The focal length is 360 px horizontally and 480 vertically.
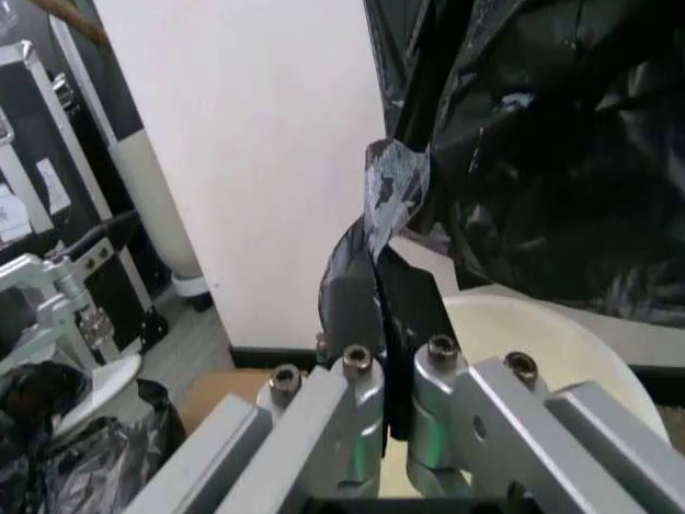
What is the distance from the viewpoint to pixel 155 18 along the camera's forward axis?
2.051 feet

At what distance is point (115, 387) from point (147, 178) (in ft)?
1.58

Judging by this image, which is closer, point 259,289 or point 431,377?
point 431,377

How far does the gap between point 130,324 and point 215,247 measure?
0.58 m

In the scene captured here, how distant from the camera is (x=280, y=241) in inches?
28.26

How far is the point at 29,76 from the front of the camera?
929 mm

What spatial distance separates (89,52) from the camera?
4.042 ft

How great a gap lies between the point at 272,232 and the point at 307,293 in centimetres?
11.8

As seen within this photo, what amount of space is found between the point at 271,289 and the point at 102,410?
63.5 cm

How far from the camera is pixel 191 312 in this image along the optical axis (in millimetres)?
1313

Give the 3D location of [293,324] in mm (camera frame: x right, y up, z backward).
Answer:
(-111, -115, -800)

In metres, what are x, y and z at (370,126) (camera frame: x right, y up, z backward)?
(0.043, 0.148, -0.543)

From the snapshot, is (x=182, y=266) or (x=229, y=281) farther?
(x=182, y=266)

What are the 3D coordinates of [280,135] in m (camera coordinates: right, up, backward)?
(-0.108, 0.157, -0.615)

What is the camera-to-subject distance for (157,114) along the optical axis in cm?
72.1

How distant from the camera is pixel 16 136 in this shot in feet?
3.01

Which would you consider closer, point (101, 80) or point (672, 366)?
point (672, 366)

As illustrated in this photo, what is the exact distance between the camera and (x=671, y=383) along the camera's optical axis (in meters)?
0.50

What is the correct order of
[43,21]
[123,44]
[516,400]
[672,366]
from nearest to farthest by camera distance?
[516,400], [672,366], [123,44], [43,21]

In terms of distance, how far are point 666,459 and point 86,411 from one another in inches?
49.37

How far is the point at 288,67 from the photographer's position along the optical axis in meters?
0.56

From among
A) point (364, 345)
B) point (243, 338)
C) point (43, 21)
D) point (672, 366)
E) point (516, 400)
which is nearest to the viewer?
point (516, 400)

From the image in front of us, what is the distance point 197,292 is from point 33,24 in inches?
35.19
